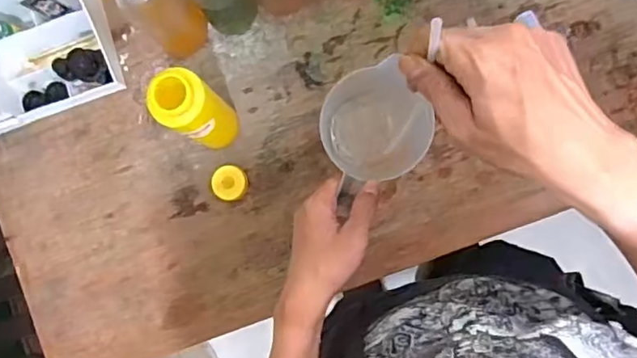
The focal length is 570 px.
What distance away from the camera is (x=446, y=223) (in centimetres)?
69.7

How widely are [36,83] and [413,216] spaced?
512mm

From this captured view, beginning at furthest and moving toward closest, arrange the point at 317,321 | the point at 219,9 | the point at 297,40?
the point at 297,40 > the point at 219,9 > the point at 317,321

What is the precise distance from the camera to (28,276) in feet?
2.370

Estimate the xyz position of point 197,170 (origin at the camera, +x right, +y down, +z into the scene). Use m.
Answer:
(-0.157, -0.010, 0.723)

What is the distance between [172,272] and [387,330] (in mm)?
363

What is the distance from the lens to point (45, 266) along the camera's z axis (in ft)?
2.376

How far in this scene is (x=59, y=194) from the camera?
73.2 cm

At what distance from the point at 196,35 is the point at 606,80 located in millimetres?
491

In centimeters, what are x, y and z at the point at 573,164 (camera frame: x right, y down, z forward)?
(14.8, -0.8, 34.6)

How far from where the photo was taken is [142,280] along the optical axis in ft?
2.366

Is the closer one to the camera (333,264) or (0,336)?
(333,264)

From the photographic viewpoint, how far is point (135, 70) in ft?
2.428

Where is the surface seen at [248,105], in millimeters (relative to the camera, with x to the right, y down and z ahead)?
(-91, -92, 725)

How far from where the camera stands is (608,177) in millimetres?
344

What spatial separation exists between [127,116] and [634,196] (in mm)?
593

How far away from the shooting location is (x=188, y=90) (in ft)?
1.812

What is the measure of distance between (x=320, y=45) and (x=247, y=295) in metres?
0.326

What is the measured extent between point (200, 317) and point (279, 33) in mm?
376

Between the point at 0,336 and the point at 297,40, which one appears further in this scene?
the point at 0,336

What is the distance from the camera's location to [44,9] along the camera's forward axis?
68.0cm

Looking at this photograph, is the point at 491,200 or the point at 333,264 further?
the point at 491,200

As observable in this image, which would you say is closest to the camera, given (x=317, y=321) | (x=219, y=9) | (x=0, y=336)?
(x=317, y=321)
